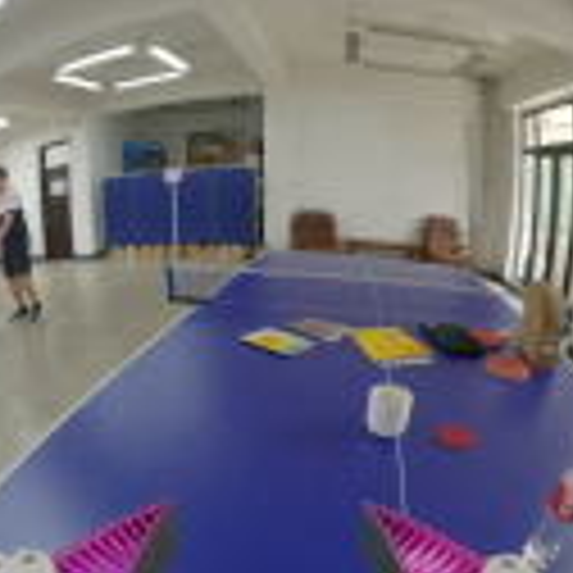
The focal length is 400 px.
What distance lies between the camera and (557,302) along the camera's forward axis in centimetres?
111.3

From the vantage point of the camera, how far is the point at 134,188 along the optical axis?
684.1 cm

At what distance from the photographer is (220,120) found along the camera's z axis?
8499mm

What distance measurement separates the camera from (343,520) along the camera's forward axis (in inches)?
20.89

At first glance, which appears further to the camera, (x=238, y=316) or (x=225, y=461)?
(x=238, y=316)

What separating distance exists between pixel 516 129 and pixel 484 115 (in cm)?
78.3

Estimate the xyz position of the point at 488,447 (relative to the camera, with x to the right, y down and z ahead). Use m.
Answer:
(0.432, 0.319, 0.708)

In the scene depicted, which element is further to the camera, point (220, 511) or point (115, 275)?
point (115, 275)

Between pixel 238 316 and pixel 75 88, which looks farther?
pixel 75 88

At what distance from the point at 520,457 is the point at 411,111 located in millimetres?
6721

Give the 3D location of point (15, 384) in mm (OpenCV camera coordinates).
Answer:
(-2091, 665, 2487)

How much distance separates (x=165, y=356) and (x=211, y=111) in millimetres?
8598

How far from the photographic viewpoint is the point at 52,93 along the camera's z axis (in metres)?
5.59

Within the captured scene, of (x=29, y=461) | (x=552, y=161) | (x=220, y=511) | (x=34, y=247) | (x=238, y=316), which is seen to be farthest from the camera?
(x=34, y=247)

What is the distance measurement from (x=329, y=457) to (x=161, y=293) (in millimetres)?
4561

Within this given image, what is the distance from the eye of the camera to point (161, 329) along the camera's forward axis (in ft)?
12.06

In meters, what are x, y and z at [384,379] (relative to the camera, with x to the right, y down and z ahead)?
(0.262, 0.240, 1.014)

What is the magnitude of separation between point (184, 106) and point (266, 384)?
899.4 cm

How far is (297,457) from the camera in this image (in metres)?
0.69

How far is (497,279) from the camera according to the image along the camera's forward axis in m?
6.48

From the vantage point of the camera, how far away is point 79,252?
24.505ft

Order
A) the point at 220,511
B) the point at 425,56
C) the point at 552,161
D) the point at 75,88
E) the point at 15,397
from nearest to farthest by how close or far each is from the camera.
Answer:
1. the point at 220,511
2. the point at 15,397
3. the point at 552,161
4. the point at 425,56
5. the point at 75,88

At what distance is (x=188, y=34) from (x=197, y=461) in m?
5.81
